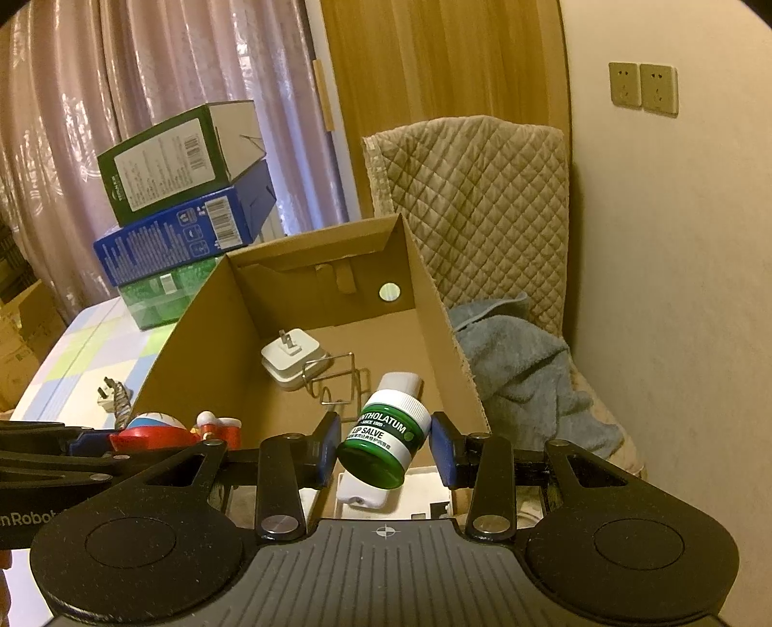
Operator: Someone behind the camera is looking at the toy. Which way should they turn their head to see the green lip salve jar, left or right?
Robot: right
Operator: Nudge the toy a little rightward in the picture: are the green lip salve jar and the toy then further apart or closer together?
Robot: closer together
